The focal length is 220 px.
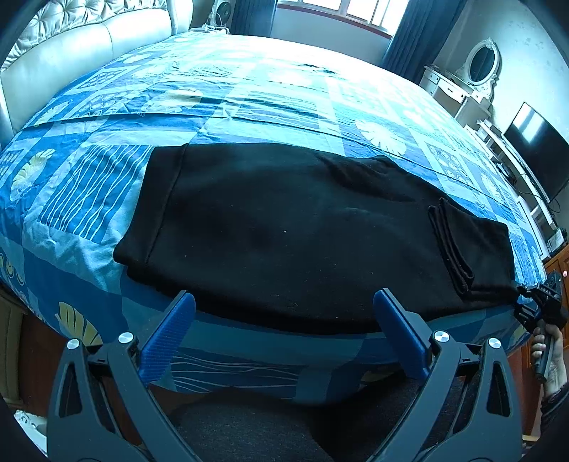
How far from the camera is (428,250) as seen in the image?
0.699 feet

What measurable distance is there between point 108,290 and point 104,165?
183mm

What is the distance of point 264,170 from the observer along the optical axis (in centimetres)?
21.3

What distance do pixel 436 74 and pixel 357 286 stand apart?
3.230m

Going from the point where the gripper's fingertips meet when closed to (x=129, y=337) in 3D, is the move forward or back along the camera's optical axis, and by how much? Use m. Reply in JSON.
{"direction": "back", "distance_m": 0.070}

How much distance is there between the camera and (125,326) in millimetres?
145

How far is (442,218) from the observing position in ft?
0.808

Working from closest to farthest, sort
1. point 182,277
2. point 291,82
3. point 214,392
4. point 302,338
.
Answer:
1. point 182,277
2. point 302,338
3. point 214,392
4. point 291,82

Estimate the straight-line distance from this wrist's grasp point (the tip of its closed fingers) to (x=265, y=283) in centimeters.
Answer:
2.8

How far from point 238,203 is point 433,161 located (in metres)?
0.459

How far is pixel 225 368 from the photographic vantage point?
0.188m

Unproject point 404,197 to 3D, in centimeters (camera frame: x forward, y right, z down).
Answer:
(25.9, 16.0, -4.3)

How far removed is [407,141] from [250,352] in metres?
0.503

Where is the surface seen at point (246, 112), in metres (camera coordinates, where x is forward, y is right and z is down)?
(0.337, -0.066, -0.201)

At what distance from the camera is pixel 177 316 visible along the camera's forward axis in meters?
0.088

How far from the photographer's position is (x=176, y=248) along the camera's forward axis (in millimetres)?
158

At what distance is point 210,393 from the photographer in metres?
0.191

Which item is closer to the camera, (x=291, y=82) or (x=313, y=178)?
(x=313, y=178)

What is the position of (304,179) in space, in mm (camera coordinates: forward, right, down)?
(220, 20, -51)

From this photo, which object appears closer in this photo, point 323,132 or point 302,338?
point 302,338

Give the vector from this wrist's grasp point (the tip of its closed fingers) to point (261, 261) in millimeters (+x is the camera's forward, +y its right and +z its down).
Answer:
(33, -17, -10)

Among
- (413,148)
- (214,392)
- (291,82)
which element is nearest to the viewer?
(214,392)

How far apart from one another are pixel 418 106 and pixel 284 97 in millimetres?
706

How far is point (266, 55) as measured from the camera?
67.1cm

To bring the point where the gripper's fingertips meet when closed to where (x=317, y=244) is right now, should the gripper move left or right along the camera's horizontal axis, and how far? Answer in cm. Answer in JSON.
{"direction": "right", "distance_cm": 2.8}

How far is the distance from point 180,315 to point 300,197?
0.151m

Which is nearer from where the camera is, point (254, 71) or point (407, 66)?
point (254, 71)
